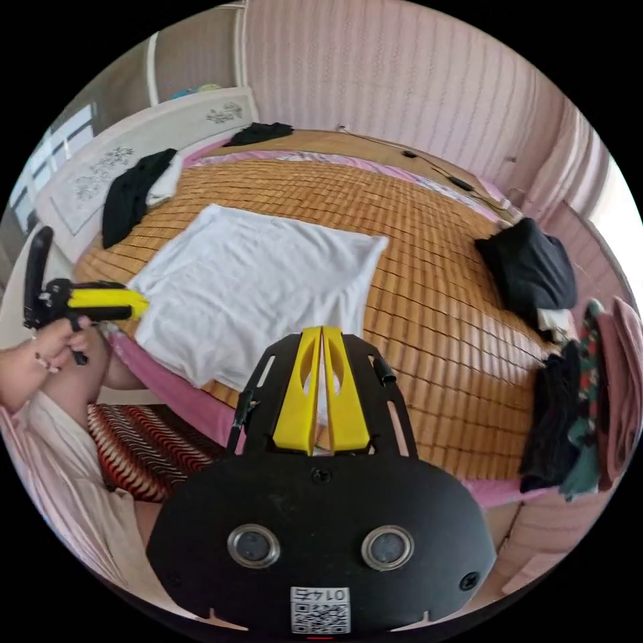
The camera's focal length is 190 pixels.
how far behind the point at x=304, y=340, depth-wise, is the point at x=174, y=201?
I'd say 35.0 cm.

Pick the nearer of the point at x=457, y=325 and the point at x=277, y=232.
The point at x=457, y=325 is nearer.

Need depth of the point at x=397, y=305 from the camera.
It's roughly 28.0 cm from the lens.

please estimate depth for the point at x=334, y=199
The depth is 42.6 cm.

Please tell me the depth of the point at x=432, y=237 as seen from the camera.
That's 37.7 cm.

